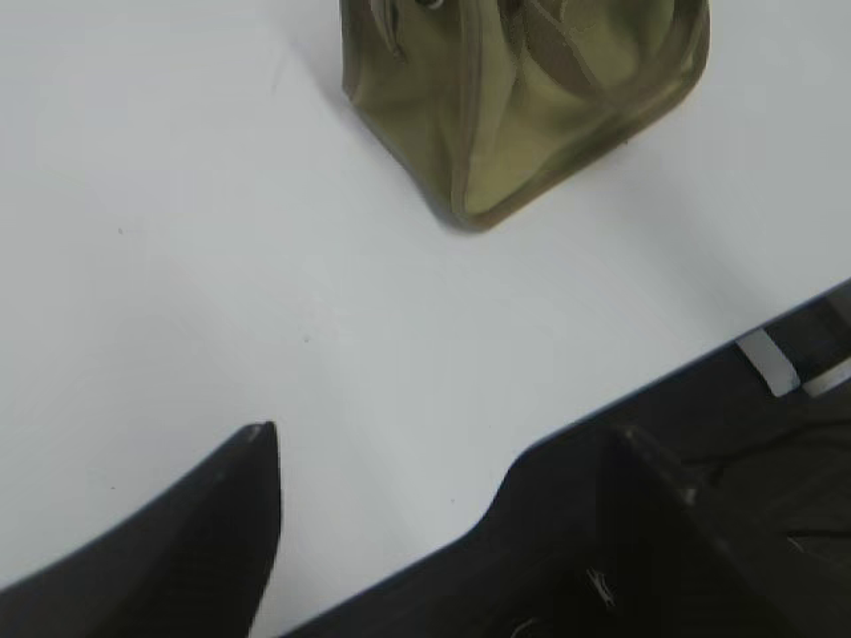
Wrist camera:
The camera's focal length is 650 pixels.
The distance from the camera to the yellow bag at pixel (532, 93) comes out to 355 mm.
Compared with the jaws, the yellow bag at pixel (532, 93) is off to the right.
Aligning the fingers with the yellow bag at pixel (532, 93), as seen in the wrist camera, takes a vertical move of 48 mm up.
